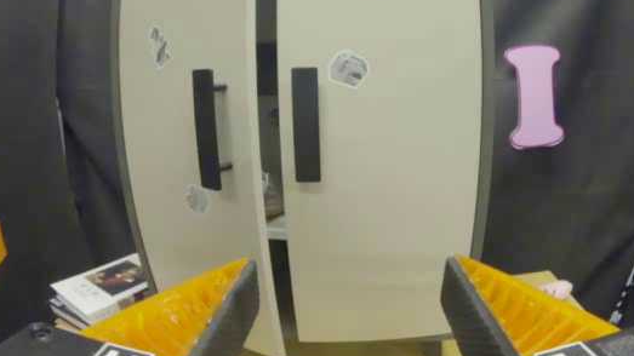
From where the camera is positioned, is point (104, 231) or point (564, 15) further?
point (104, 231)

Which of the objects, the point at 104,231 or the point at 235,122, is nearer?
the point at 235,122

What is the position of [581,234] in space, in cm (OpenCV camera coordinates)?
(80.7, 23.7, 99.7)

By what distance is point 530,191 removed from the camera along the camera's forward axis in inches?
39.26

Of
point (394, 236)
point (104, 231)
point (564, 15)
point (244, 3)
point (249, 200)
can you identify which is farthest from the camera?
point (104, 231)

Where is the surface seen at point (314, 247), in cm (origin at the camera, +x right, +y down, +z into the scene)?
(-0.4, 10.4, 50.0)

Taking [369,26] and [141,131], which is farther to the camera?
[141,131]

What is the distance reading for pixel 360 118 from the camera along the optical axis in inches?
17.49

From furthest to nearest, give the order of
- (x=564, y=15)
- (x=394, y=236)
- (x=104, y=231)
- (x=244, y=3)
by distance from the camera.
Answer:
(x=104, y=231) > (x=564, y=15) > (x=394, y=236) > (x=244, y=3)

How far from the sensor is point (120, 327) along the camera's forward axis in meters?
0.099

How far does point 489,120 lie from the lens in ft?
1.487

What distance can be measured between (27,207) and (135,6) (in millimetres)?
940

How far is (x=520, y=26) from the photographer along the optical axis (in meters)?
0.875

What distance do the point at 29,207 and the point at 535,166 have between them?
1.531 meters

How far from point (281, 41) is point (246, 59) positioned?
0.227 feet

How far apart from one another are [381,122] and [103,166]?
102.0 cm

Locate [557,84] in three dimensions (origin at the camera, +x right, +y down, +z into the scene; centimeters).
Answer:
(66.3, -26.9, 89.3)

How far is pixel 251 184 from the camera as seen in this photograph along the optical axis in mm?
411

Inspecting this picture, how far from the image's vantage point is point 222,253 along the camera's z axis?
1.528ft

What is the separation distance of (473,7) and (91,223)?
4.392 ft

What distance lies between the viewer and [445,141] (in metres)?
0.456

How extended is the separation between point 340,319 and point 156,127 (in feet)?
1.289

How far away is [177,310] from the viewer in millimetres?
115
